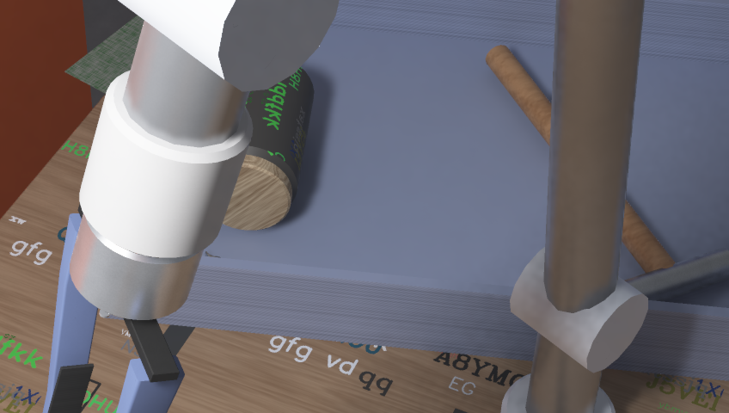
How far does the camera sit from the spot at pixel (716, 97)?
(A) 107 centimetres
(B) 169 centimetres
B
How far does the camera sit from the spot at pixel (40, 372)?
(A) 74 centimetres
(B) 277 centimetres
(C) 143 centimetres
C
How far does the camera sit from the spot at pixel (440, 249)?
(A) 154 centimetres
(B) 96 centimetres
A
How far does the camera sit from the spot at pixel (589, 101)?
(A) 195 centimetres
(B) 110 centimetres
B
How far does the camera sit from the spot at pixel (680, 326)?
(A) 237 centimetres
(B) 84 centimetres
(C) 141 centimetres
C
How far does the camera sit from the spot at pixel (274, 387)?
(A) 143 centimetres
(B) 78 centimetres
A
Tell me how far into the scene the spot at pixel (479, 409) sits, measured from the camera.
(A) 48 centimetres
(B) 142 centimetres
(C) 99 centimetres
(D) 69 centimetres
B
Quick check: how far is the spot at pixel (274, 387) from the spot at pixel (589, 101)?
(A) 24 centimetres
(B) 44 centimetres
B
